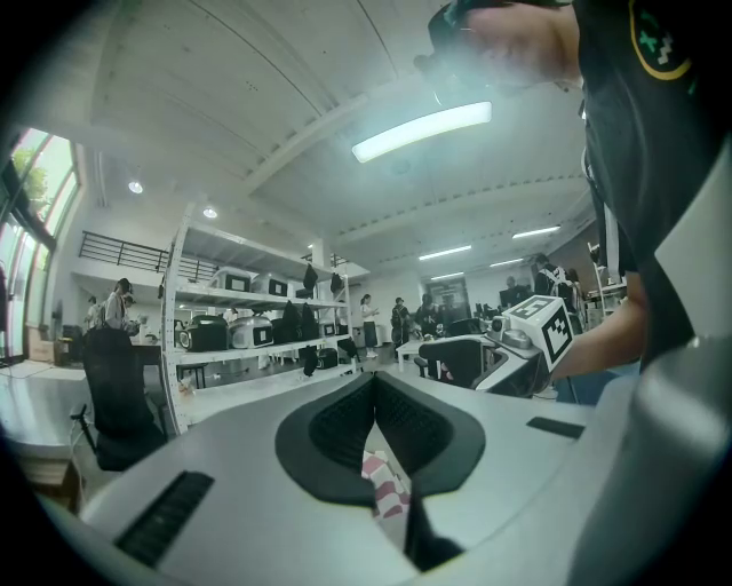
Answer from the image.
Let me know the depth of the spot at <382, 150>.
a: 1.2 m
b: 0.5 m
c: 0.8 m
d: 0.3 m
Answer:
a
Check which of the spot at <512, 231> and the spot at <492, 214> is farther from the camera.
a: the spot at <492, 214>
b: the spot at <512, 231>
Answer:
b
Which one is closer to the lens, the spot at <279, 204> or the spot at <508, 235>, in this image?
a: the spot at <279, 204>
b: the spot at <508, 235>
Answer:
a
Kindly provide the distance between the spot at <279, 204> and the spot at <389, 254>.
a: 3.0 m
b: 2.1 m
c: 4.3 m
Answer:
a
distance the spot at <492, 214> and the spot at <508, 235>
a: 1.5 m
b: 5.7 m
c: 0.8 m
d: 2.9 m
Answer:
a
